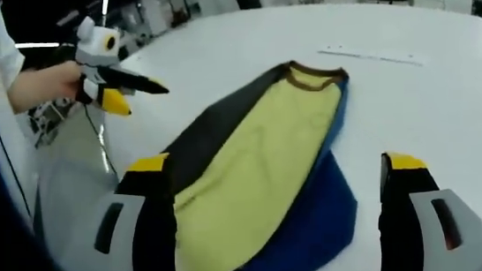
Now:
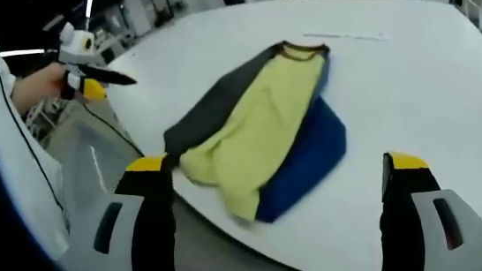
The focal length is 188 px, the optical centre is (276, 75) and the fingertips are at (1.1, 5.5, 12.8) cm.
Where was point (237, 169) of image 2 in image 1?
[210, 241]
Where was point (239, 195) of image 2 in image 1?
out of view
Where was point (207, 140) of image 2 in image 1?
[182, 192]
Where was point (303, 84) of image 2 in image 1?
[309, 127]
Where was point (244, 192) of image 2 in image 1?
out of view
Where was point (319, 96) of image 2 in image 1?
[329, 150]
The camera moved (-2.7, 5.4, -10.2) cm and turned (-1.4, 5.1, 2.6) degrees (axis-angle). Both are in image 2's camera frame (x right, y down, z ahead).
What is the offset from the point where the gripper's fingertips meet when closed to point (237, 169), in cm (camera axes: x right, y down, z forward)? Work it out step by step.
In image 1: (210, 241)
Lens distortion: too large to triangulate
Depth by eye ≈ 23.8 cm
Right of the camera ≈ -5.5 cm
Down from the camera ≈ 13.4 cm
Offset = (right, down, depth) − fingertips = (-5.5, 13.4, 23.8) − (1.1, 5.5, 12.8) = (-6.6, 7.9, 11.0) cm
Would closing now pinch that exact spot? no
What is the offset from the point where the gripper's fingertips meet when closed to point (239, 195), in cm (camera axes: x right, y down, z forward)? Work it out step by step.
In image 1: out of view, so can't triangulate
Depth by eye ≈ 19.5 cm
Right of the camera ≈ -4.6 cm
Down from the camera ≈ 14.9 cm
Offset = (right, down, depth) − fingertips = (-4.6, 14.9, 19.5) − (1.1, 5.5, 12.8) = (-5.7, 9.4, 6.7) cm
Would closing now pinch that exact spot? no
